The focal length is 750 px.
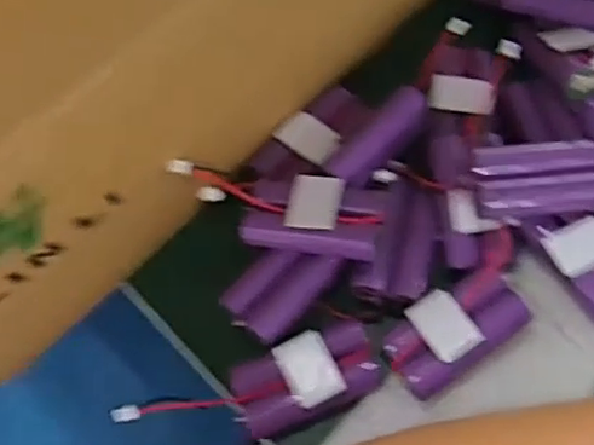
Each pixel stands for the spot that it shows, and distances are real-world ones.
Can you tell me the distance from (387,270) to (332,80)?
0.373 ft

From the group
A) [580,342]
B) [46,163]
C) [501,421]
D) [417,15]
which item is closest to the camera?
[46,163]

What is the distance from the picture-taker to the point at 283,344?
1.160 ft

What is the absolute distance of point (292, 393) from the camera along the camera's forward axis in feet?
1.129

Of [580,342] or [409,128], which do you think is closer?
[580,342]

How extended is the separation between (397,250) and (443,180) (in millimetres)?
41

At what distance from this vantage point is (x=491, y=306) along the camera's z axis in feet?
1.128

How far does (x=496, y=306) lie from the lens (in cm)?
34.3

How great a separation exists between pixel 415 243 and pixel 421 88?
3.35 inches

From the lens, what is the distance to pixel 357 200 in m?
0.363

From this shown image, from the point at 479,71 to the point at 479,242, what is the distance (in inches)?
4.20

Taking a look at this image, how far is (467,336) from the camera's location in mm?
335

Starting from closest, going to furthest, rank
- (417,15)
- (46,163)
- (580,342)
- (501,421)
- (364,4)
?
(46,163)
(501,421)
(580,342)
(364,4)
(417,15)

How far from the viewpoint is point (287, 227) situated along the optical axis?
35.4 cm

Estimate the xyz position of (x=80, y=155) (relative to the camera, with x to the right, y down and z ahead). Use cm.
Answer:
(-7.9, -2.5, 28.1)

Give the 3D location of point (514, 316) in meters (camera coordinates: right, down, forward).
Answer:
(0.099, 0.043, 0.339)

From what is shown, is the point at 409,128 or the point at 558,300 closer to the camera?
the point at 558,300

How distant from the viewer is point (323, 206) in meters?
0.355

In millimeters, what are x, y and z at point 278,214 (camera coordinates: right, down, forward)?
(-8, -4, 358)

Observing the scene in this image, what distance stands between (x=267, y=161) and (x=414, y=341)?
0.400 feet

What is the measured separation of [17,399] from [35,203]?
1129 millimetres

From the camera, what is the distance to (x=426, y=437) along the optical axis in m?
0.320

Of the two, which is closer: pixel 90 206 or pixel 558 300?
pixel 90 206
